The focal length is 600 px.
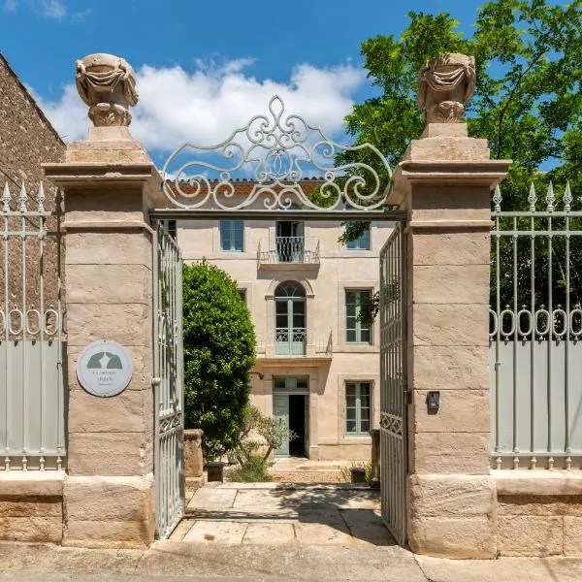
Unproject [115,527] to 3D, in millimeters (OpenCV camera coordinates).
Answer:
(-1513, 2041, 5164)

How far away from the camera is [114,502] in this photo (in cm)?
517

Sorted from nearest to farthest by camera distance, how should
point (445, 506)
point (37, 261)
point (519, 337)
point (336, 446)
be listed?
point (445, 506), point (519, 337), point (37, 261), point (336, 446)

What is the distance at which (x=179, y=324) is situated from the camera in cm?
673

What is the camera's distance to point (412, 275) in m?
5.35

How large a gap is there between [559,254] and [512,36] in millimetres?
3830

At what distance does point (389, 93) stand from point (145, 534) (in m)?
7.80

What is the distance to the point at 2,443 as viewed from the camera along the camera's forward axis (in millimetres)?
5461

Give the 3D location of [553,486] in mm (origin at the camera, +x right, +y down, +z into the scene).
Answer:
(2275, 1694, 5180)

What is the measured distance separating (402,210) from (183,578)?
366 centimetres

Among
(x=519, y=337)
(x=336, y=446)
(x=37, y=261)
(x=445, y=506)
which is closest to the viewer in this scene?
(x=445, y=506)

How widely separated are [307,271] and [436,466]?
15138mm

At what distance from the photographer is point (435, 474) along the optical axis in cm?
520

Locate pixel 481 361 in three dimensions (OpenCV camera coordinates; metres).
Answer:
(1.68, 0.62, 5.27)

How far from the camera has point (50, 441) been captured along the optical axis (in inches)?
215

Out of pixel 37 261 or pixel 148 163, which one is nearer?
pixel 148 163

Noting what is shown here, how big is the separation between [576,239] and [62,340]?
21.1 feet

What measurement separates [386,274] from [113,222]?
9.54 feet

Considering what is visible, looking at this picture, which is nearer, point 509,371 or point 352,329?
point 509,371

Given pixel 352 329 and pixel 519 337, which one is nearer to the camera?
pixel 519 337

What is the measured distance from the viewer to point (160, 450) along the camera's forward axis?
5.69 m

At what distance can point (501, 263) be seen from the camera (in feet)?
26.0

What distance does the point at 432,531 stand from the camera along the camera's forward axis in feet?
16.8
